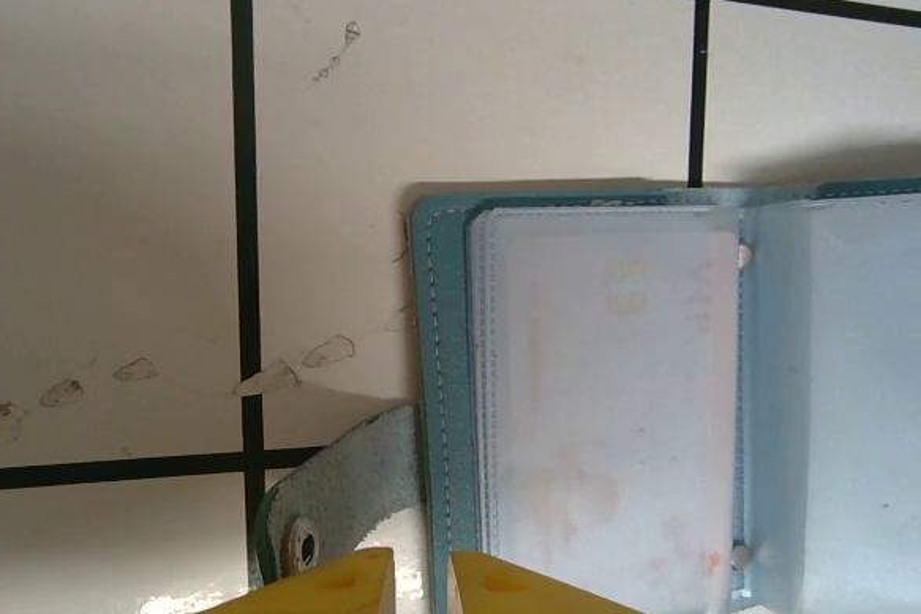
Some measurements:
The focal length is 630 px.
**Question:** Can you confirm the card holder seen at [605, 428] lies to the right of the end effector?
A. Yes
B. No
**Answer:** A.

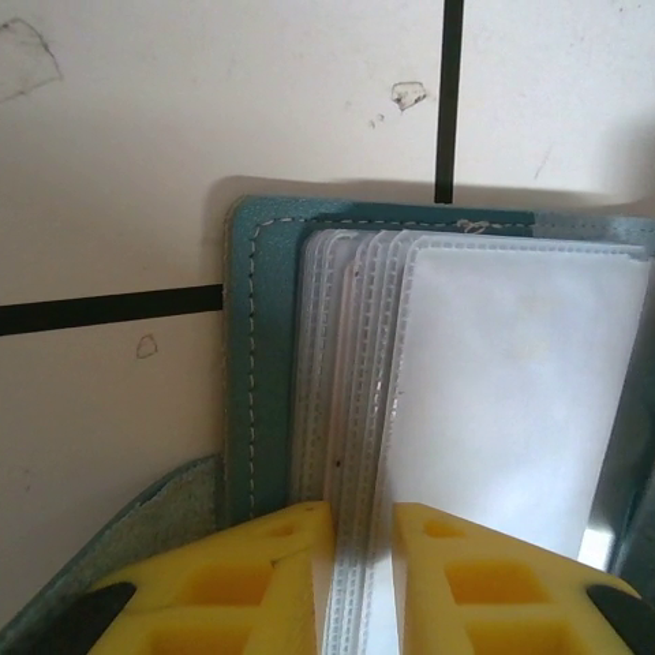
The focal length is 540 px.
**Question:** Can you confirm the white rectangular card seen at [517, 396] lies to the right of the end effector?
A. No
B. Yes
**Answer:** B.

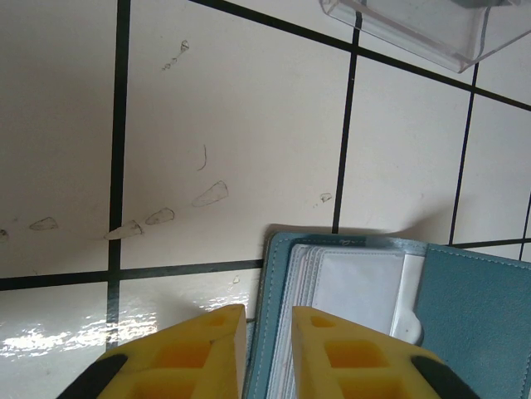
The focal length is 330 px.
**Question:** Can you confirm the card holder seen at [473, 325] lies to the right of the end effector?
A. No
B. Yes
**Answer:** B.

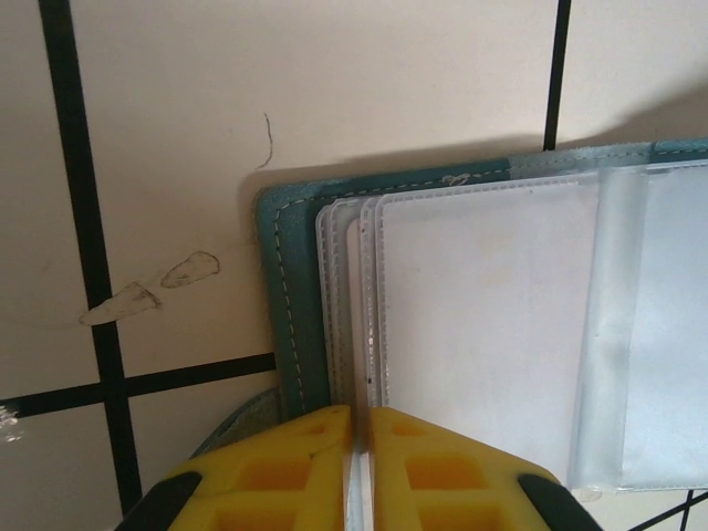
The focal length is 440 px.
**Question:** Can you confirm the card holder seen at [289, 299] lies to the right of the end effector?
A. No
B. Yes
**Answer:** A.

